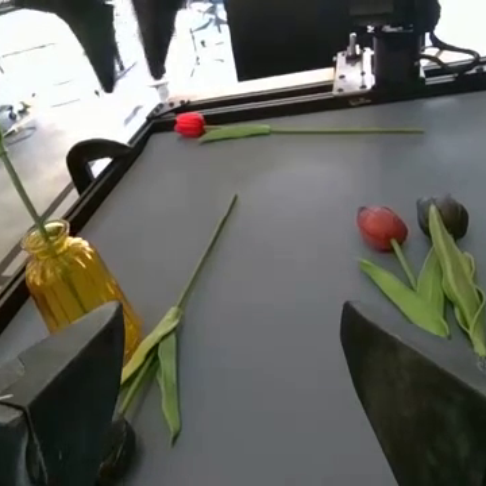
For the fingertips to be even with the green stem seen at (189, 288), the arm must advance 0.256 m.
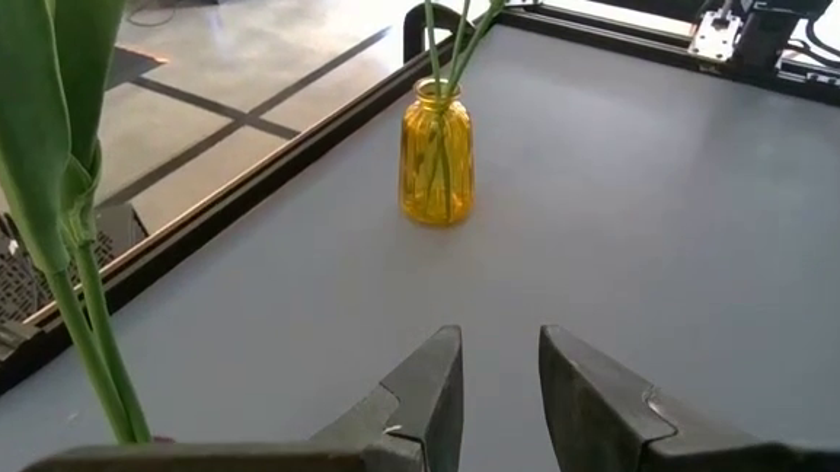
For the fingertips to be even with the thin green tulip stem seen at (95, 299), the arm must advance 0.020 m.
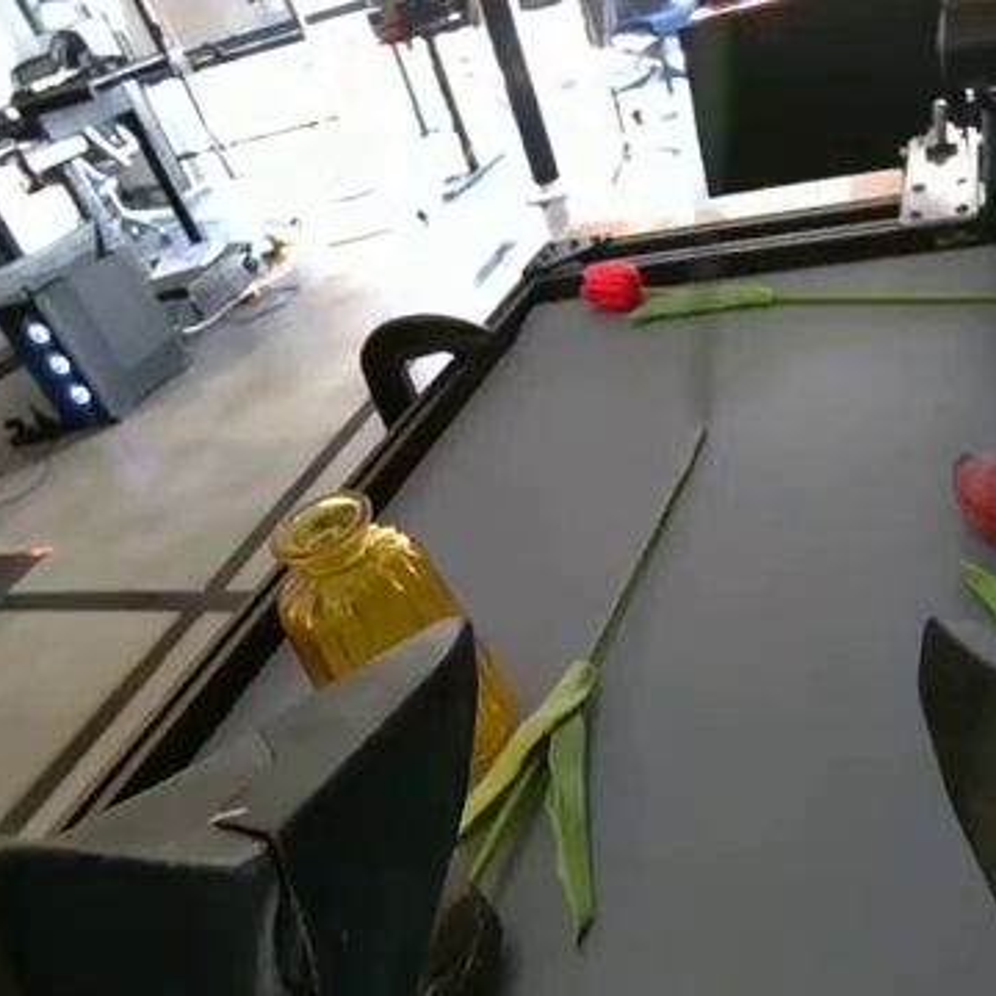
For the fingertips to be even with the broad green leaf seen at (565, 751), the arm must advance 0.180 m.
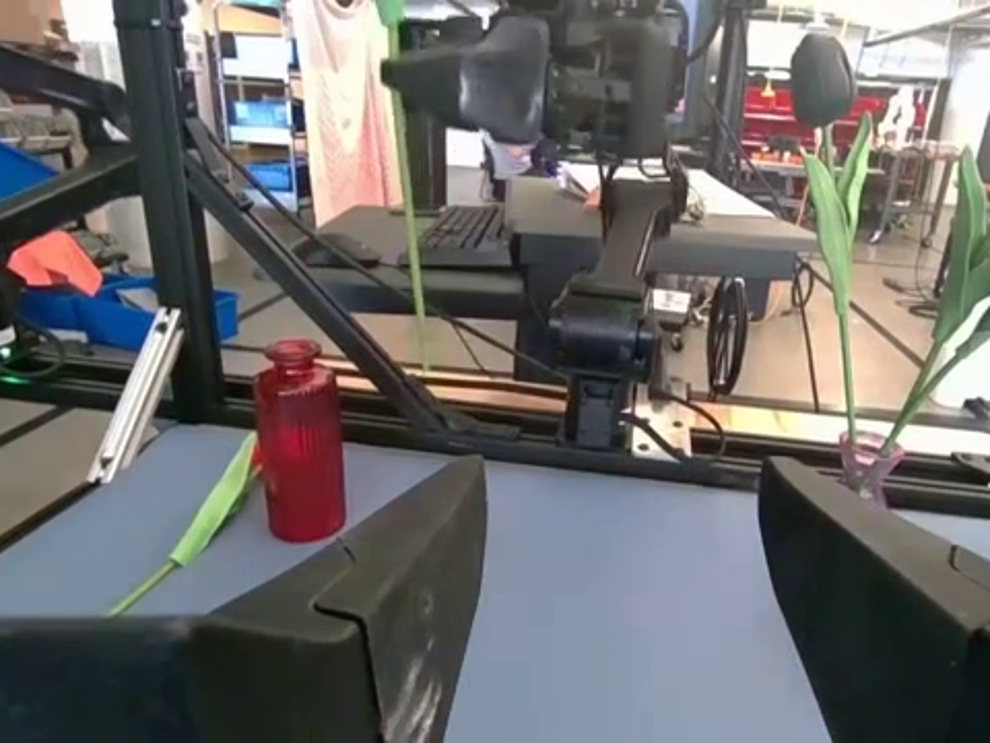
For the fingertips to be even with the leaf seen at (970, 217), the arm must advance 0.223 m.
